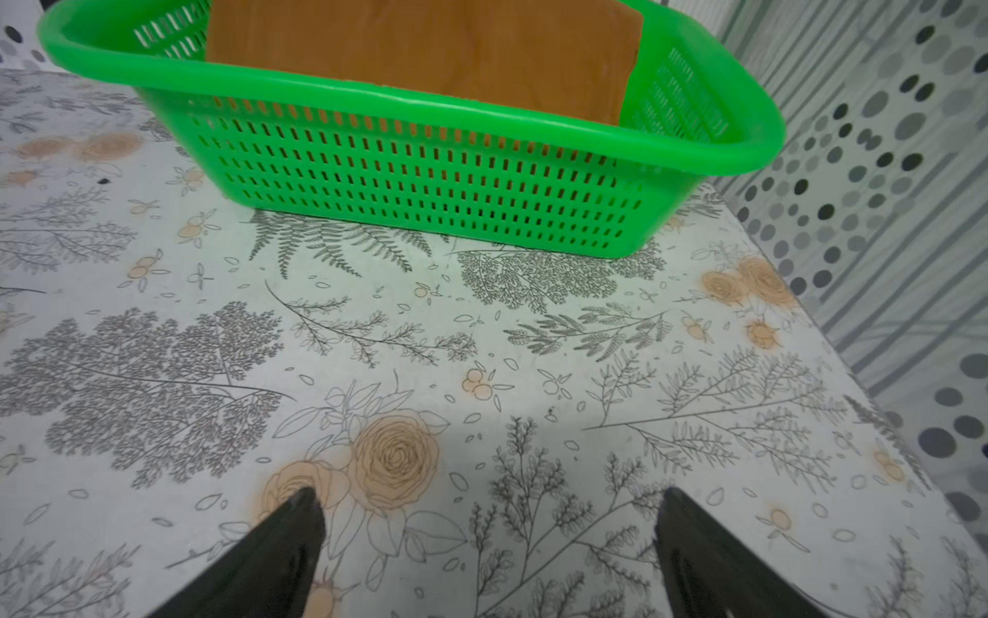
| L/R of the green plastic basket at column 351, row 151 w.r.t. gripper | left |
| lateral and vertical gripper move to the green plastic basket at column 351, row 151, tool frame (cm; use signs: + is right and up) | (-7.5, 7.5) |
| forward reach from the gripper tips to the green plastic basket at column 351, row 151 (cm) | 13.9 |
